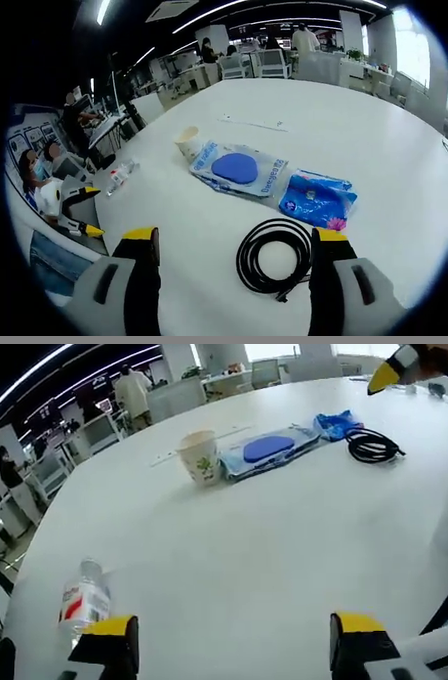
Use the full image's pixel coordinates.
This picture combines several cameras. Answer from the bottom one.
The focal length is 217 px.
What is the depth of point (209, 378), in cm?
320.9
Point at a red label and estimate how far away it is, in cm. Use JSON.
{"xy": [81, 596], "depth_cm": 17.4}
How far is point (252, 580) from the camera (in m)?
0.213
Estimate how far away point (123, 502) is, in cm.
41.2
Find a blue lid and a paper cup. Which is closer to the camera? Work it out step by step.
Blue lid: pixel (266, 450), depth ≈ 38.9 cm
Paper cup: pixel (198, 455), depth ≈ 32.6 cm
Compare the depths: 32.6 < 38.9
Closer: paper cup
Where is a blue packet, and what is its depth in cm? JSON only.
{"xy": [337, 424], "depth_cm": 42.9}
